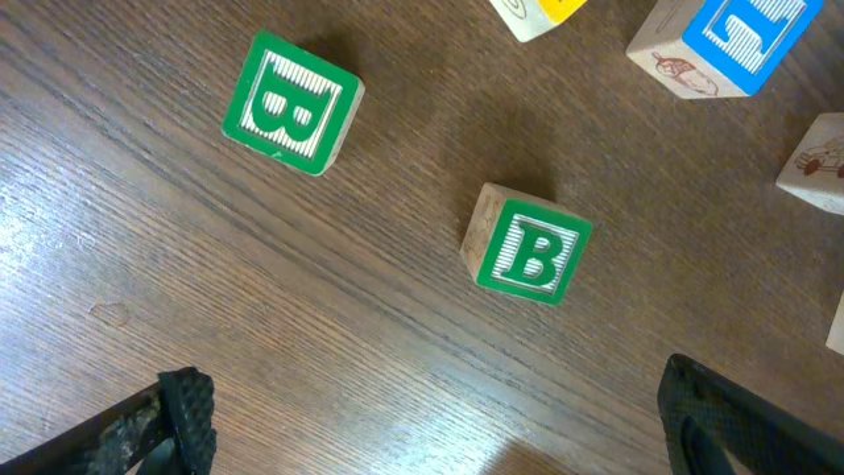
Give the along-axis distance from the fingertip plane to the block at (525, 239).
1.9 in
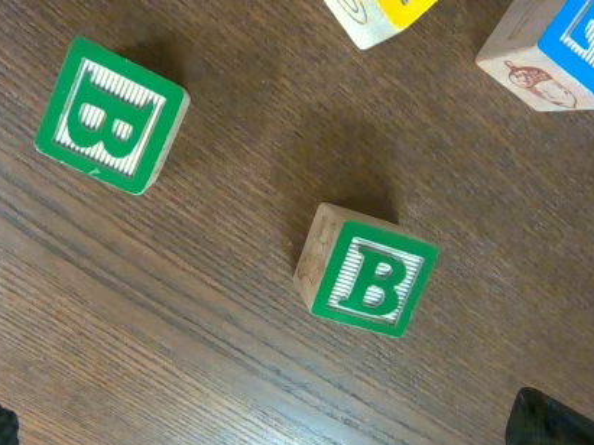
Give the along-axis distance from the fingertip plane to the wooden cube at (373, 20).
2.8 in
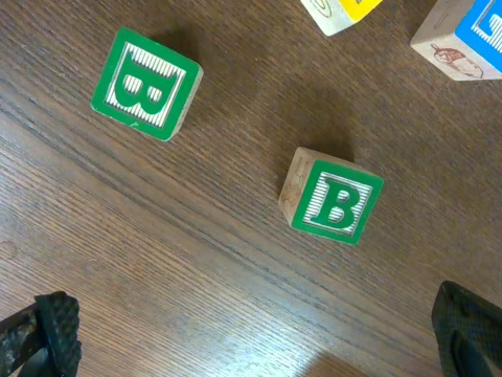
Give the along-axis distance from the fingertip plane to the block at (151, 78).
2.0 in
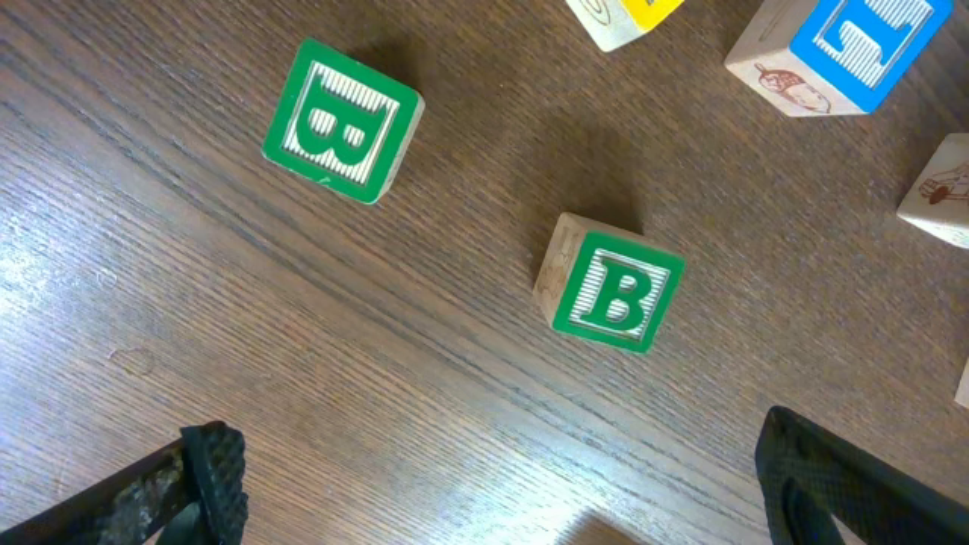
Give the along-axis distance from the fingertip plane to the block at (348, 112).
2.1 in
